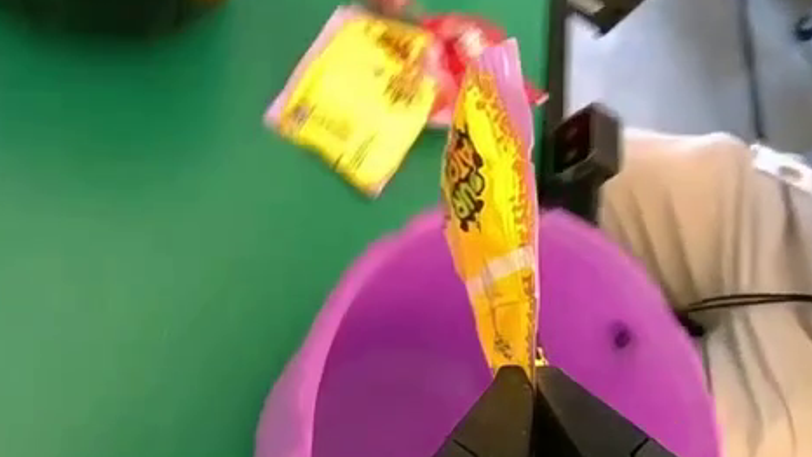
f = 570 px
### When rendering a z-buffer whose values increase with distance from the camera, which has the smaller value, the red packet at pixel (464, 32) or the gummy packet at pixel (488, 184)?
The gummy packet.

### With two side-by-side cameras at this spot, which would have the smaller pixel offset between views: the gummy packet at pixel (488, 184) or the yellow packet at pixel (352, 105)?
The yellow packet.

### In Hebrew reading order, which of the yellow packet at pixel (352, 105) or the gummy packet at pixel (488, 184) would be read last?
The yellow packet.

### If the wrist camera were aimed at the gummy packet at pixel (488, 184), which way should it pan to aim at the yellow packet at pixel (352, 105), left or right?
Left.

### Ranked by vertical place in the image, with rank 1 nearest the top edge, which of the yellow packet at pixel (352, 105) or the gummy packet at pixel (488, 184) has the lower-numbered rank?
The yellow packet.

